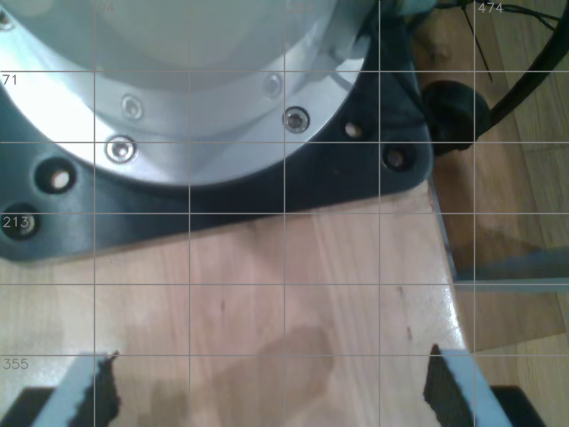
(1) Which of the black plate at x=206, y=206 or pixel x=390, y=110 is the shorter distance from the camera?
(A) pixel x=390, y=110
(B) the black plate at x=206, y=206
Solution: B
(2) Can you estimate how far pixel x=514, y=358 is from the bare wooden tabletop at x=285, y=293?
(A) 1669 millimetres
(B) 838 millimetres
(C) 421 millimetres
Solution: B
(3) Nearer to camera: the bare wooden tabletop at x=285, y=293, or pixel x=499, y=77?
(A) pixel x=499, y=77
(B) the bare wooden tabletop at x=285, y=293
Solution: B
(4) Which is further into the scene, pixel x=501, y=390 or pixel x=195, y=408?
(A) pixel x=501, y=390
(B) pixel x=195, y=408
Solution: B
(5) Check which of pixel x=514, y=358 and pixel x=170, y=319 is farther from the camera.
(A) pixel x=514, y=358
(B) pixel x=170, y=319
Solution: A
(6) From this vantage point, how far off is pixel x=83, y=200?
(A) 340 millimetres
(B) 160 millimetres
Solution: B
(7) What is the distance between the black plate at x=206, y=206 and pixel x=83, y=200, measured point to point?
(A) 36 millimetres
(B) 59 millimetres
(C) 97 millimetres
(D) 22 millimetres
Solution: A
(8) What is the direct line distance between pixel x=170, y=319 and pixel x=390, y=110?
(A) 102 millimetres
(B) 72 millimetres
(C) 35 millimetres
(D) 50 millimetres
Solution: A
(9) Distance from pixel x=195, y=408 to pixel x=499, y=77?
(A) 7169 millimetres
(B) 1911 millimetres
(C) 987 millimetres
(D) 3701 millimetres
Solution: C
